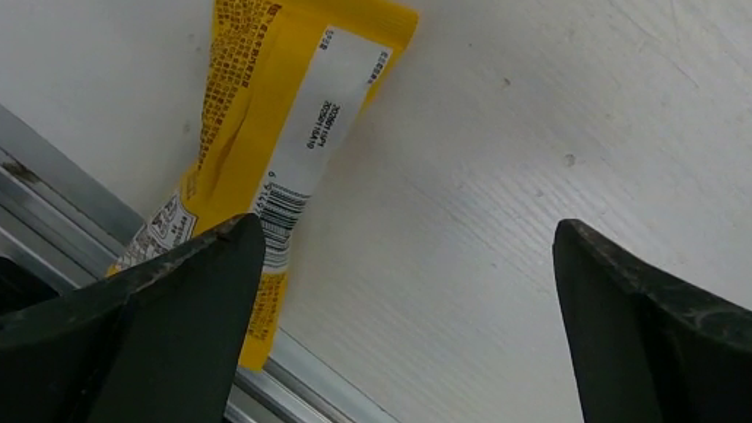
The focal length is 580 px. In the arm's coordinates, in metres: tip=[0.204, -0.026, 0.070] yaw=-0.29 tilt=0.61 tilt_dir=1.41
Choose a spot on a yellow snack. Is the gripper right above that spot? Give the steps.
Yellow snack: at (305, 47)
Where the gripper would land: (427, 167)
Offset right in the picture ≈ -0.035 m
Offset up in the picture ≈ 0.044 m
Picture right, in the arm's axes = (cos(yaw), sin(yaw)) = (cos(-0.29), sin(-0.29)) = (0.958, -0.286)
Picture up, in the arm's axes = (-sin(yaw), cos(yaw)) = (0.286, 0.958)
Move = offset right · picture right + offset up · picture up = -0.035 · (0.958, -0.286) + 0.044 · (0.286, 0.958) = (-0.021, 0.052) m
Goal = tip + move = (0.204, -0.026) + (-0.021, 0.052) = (0.183, 0.026) m
Distance to move = √((-0.021)² + 0.052²) = 0.056 m
Lined up (within 0.02 m)? 0.056 ≥ 0.02, so no
